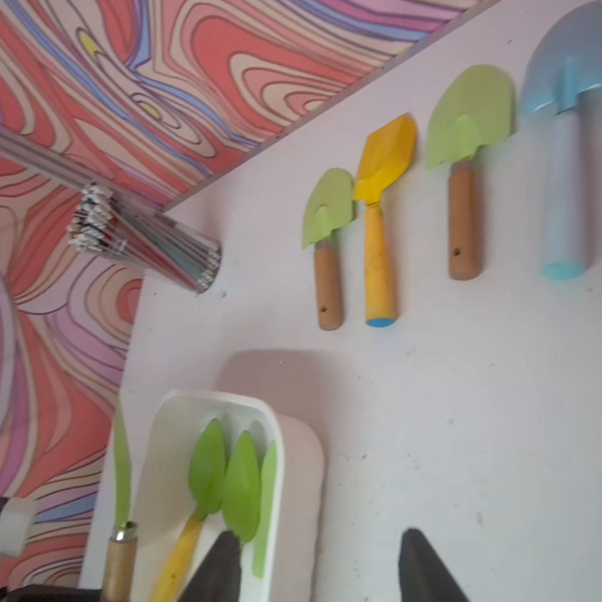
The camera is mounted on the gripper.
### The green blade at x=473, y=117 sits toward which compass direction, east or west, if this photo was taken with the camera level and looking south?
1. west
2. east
1.

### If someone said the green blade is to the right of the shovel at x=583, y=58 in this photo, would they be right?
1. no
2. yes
1.

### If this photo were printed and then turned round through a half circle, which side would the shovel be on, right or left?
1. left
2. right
1.

